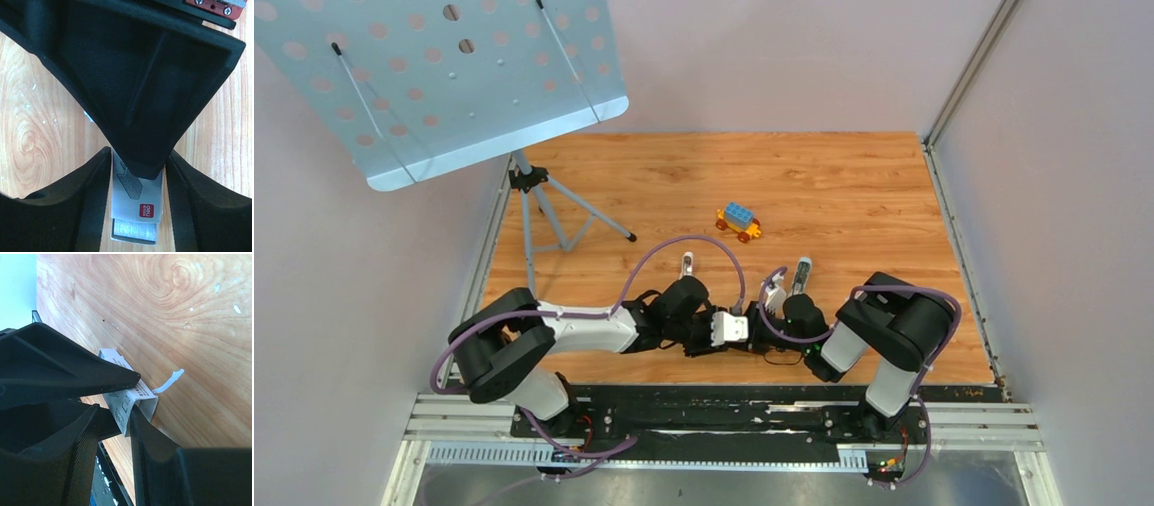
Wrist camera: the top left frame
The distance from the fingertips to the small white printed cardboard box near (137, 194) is 1 inch.
